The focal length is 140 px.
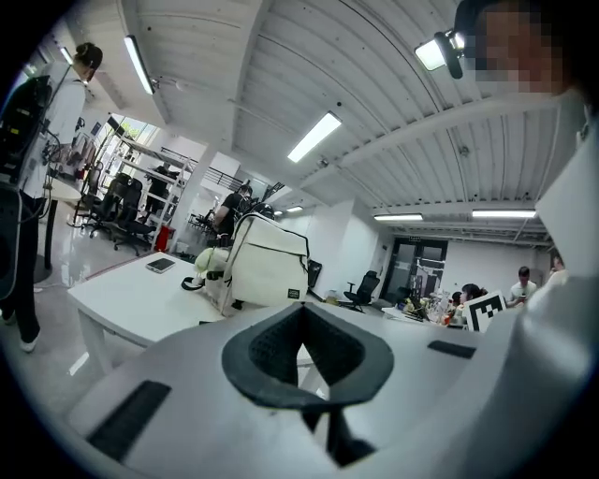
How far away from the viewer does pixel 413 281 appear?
3.817ft

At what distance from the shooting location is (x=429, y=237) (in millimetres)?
3539

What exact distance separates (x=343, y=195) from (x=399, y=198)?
141.4cm

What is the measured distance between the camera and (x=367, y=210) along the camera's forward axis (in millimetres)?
3728

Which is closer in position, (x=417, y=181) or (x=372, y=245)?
(x=417, y=181)

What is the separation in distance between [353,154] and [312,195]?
6.787 feet

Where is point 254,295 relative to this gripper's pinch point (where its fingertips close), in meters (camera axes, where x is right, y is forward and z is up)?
(-0.138, 0.260, -0.115)

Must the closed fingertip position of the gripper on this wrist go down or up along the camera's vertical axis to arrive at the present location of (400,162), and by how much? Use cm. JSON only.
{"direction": "up", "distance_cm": 122.9}

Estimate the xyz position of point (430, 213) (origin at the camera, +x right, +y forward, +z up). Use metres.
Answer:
(2.838, 2.435, 0.481)

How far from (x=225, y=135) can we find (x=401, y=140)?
3.33m

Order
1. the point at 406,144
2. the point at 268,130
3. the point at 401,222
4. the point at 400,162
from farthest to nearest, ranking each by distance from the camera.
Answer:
the point at 401,222 > the point at 268,130 > the point at 400,162 > the point at 406,144

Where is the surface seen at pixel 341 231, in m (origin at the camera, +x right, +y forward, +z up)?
(1.033, 3.498, 0.106)

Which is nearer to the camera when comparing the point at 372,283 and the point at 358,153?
the point at 358,153

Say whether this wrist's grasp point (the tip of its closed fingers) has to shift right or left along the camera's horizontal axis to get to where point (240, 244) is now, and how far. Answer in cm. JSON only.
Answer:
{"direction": "left", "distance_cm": 19.9}

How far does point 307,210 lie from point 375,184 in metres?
2.90

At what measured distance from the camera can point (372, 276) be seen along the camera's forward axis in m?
3.05

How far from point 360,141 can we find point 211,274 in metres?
2.39

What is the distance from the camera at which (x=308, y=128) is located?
1.90 metres

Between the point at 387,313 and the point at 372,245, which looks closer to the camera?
the point at 387,313

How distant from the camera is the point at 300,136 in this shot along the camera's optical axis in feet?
6.98

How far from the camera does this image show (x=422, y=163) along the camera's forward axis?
5.284ft

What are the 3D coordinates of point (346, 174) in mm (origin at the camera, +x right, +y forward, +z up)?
(950, 2688, 1259)

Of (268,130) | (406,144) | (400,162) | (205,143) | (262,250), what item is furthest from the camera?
(205,143)

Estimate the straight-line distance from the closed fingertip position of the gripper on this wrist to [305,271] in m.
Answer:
0.40

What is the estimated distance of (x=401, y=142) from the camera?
1366mm

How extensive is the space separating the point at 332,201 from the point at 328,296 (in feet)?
8.76

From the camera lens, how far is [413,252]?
13.116 feet
